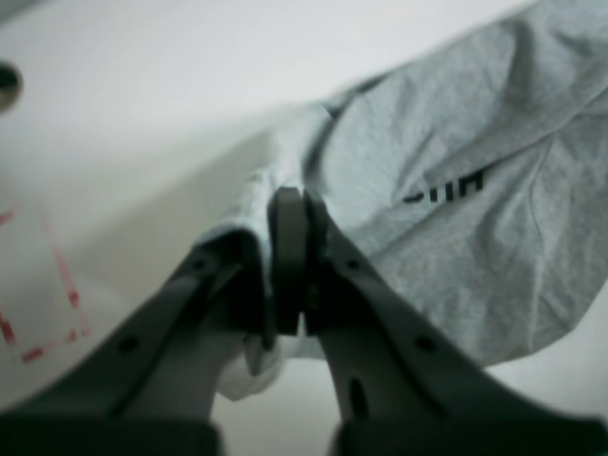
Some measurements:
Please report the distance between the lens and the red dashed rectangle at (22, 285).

33.6 cm

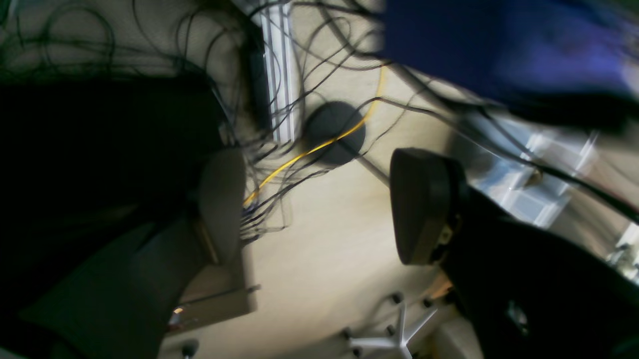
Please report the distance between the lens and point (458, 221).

7.1 cm

